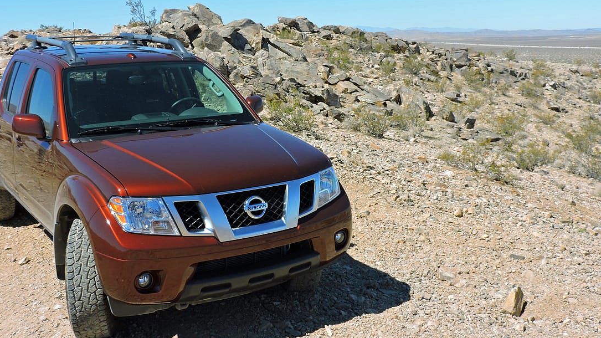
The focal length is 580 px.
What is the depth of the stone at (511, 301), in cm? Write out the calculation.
Opposite edges: (516, 286), (516, 316)
Actual span ≈ 22.2 cm
Span in the image = 316 - 286 = 30 px
Depth = focal length · actual span / span in the image = 580 · 22.2 / 30 = 429.2 cm
